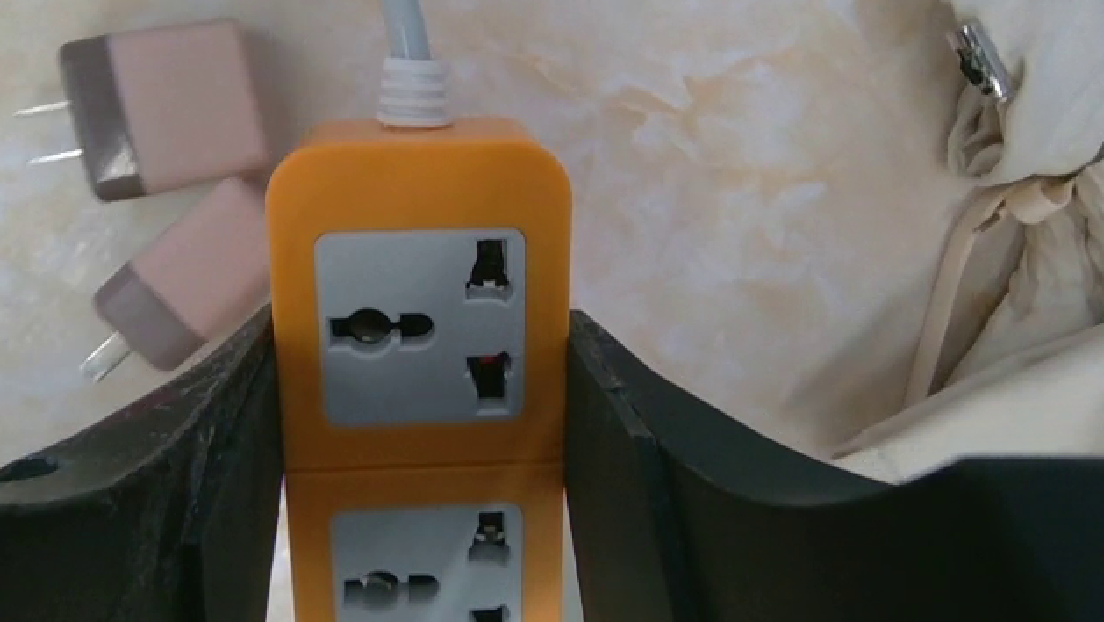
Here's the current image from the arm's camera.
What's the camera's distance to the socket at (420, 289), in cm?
11.9 centimeters.
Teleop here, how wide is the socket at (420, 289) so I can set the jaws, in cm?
3.2 centimeters.
